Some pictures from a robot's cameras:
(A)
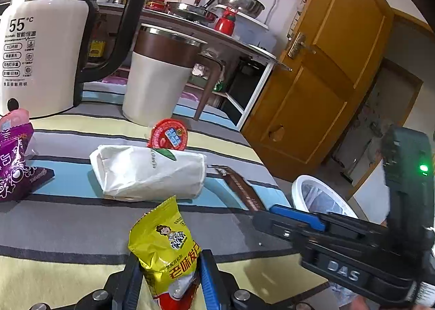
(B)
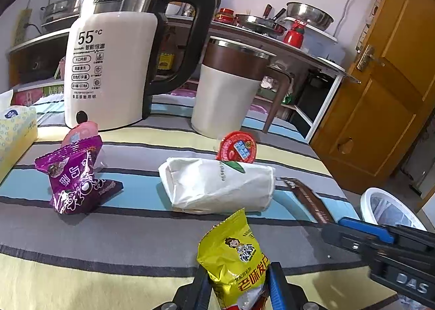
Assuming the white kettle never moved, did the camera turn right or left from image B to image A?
Right.
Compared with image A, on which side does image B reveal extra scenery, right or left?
Left.
